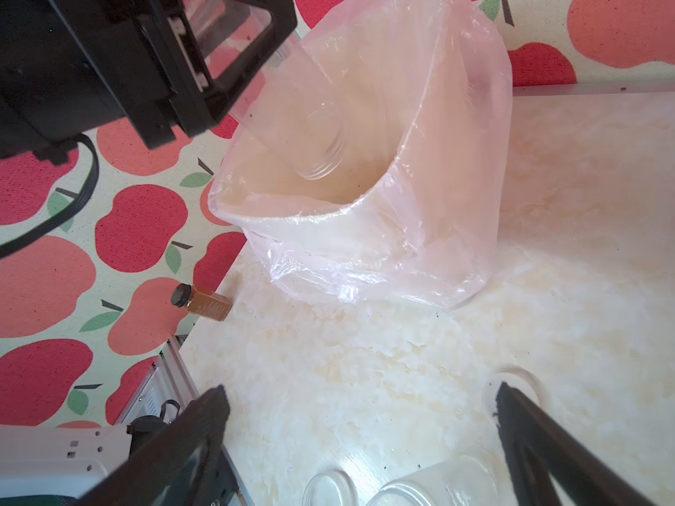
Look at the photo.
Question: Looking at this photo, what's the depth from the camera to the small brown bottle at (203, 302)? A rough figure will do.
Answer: about 608 millimetres

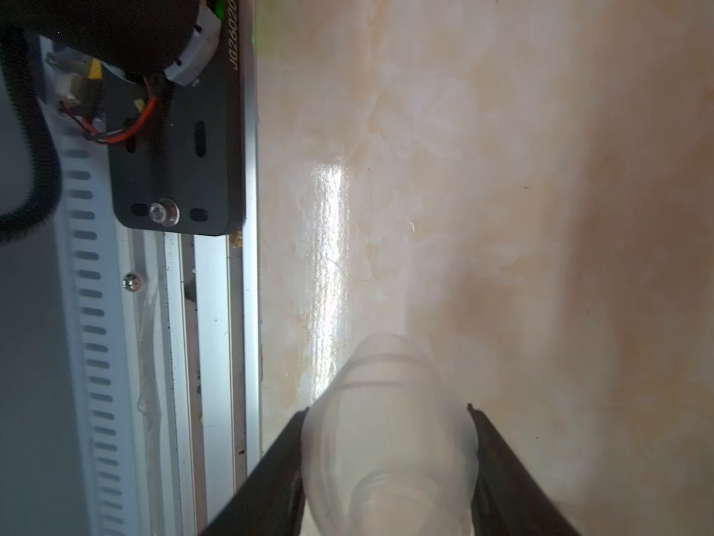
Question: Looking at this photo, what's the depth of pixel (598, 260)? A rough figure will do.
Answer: about 127 millimetres

